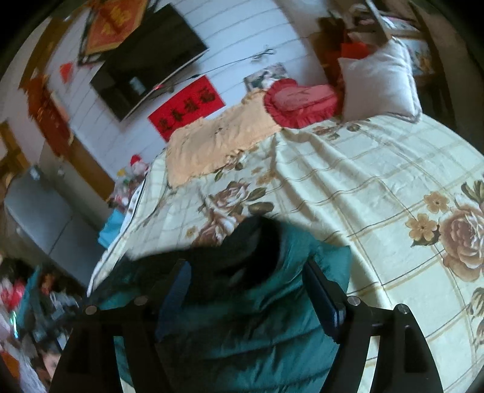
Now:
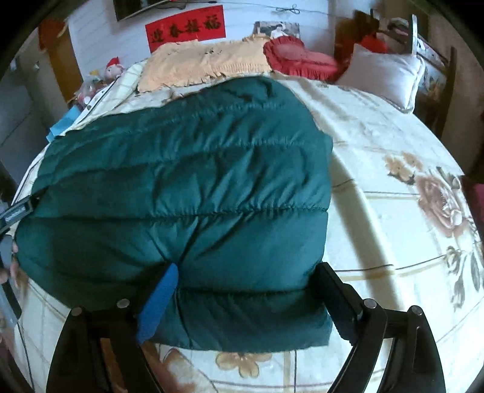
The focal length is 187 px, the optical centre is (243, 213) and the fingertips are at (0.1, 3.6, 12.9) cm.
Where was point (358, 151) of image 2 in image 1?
[382, 231]
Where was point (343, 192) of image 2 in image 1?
[365, 295]
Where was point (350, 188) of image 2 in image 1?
[372, 292]
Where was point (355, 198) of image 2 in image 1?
[376, 302]
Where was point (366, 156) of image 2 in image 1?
[389, 233]
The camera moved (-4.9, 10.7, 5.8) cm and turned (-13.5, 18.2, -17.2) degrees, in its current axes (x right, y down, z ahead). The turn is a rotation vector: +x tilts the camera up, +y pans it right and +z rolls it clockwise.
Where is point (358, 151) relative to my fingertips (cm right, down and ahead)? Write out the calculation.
In image 1: (382, 231)
Lens distortion: too large to triangulate
Depth by eye ≈ 22.3 cm
Right of the camera ≈ 16.8 cm
Down from the camera ≈ -9.1 cm
From the fingertips = (right, down, depth) - fingertips = (16.8, -9.1, 22.3) - (0.1, 3.6, 12.9) = (16.7, -12.7, 9.4) cm
Would closing now pinch that exact spot? no
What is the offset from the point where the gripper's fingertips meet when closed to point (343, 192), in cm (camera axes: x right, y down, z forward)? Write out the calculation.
In image 1: (365, 295)
Lens distortion: too large to triangulate
Depth by eye ≈ 17.7 cm
Right of the camera ≈ 10.6 cm
Down from the camera ≈ -2.2 cm
From the fingertips = (right, down, depth) - fingertips = (10.6, -2.2, 17.7) - (0.1, 3.6, 12.9) = (10.5, -5.8, 4.8) cm
Would closing now pinch that exact spot? no
